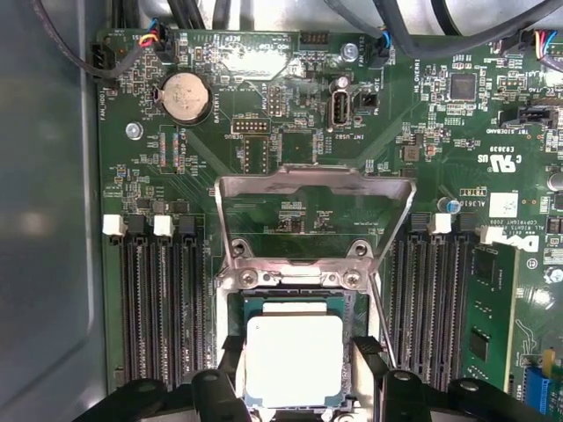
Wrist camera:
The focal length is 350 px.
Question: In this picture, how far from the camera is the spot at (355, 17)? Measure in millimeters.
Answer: Roughly 114 millimeters from the viewpoint.

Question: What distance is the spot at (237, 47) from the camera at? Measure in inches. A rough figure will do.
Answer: 6 inches or so.

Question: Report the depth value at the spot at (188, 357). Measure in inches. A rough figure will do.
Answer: The depth is 6 inches.

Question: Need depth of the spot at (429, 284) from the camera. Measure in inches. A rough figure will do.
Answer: About 6 inches from the camera.

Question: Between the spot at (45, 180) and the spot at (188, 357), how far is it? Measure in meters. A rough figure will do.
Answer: 0.10 meters or so.

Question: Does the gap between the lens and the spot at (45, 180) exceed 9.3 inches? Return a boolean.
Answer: False

